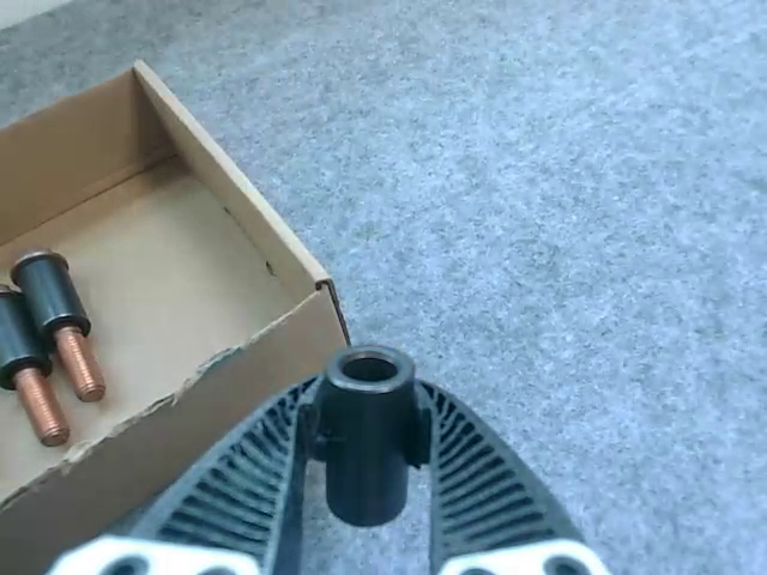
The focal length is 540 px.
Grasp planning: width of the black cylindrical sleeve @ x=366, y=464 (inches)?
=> 0.7 in
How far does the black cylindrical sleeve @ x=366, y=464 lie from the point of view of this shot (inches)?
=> 4.6 in
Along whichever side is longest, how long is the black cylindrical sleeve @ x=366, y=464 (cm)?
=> 4.1 cm
